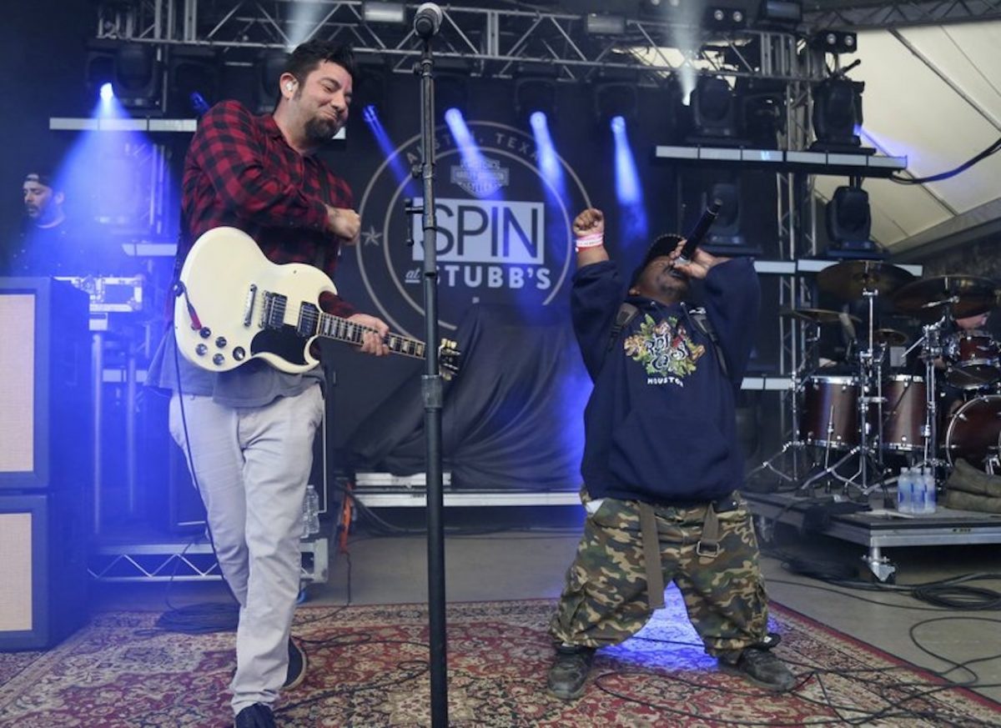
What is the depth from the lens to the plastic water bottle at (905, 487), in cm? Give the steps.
Opposite edges: (904, 467), (904, 513)
True size across the line of sight: about 24.8 cm
Apparent size = 513 - 467 = 46 px
Focal length: about 830 px
Depth = focal length * true size / apparent size = 830 * 24.8 / 46 = 447.5 cm
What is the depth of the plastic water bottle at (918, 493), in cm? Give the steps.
Opposite edges: (917, 467), (917, 513)
True size across the line of sight: about 24.9 cm
Apparent size = 513 - 467 = 46 px
Depth = focal length * true size / apparent size = 830 * 24.9 / 46 = 449.3 cm
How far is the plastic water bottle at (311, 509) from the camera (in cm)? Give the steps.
Opposite edges: (311, 484), (307, 539)
True size across the line of sight: about 24.6 cm
Apparent size = sqrt((311 - 307)^2 + (539 - 484)^2) = 55 px
Depth = focal length * true size / apparent size = 830 * 24.6 / 55 = 371.2 cm
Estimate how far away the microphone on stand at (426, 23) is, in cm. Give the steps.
Opposite edges: (428, 2), (428, 39)
True size across the line of sight: about 8.0 cm
Apparent size = 39 - 2 = 37 px
Depth = focal length * true size / apparent size = 830 * 8.0 / 37 = 179.5 cm
